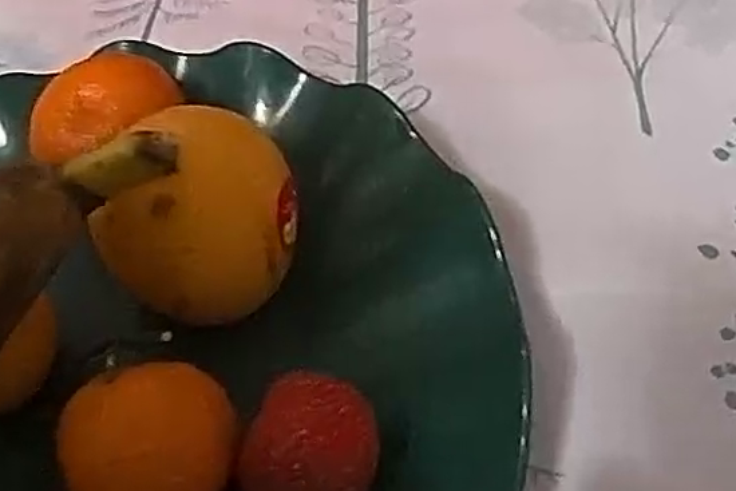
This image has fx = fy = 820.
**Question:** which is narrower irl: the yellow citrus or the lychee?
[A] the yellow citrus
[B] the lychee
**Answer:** B

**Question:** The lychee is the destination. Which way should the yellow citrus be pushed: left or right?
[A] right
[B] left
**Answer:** A

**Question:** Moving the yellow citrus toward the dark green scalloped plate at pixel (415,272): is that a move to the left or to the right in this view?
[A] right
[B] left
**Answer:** A

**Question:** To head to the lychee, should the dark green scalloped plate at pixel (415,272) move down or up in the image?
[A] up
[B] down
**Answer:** B

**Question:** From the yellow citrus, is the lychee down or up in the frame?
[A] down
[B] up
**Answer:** A

